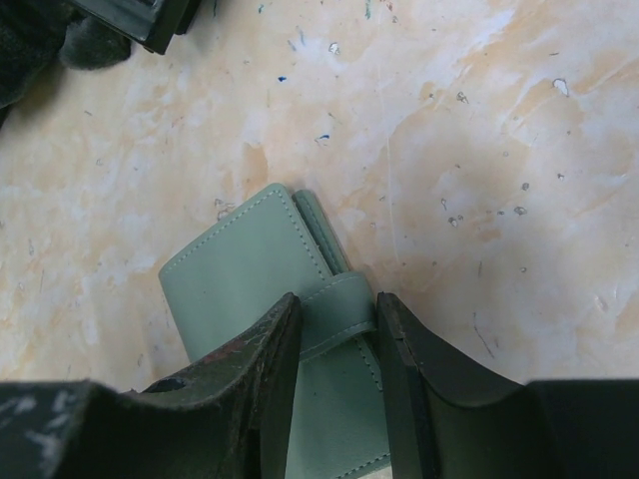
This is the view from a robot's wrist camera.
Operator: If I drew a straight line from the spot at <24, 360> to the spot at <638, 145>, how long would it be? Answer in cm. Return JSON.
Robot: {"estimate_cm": 32.7}
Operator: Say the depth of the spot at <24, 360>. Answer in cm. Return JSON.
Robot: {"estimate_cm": 27.2}
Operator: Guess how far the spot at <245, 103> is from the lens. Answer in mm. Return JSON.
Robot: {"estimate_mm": 191}
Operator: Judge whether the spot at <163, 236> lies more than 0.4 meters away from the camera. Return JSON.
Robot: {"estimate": false}
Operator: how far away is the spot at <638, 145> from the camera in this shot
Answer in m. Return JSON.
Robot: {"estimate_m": 0.114}
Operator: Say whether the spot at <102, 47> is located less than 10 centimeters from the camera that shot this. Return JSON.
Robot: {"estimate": false}
